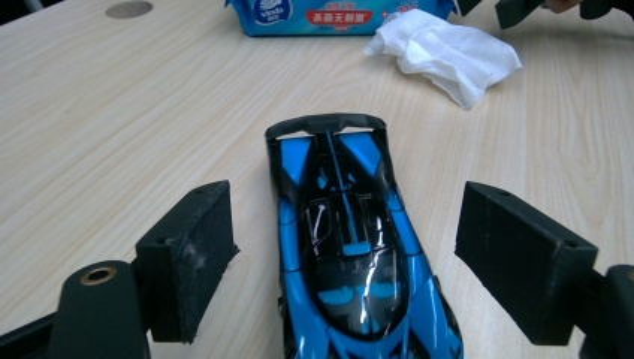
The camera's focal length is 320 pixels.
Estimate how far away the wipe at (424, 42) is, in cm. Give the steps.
True span ≈ 10.1 cm
Edges: (386, 20), (495, 82)
Span in the image = sqrt((495 - 386)^2 + (82 - 20)^2) = 125 px
Distance from the camera = focal length * true span / span in the image = 320 * 10.1 / 125 = 25.9 cm
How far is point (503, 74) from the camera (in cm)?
25.4
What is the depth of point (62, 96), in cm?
25.2
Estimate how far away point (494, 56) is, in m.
0.255
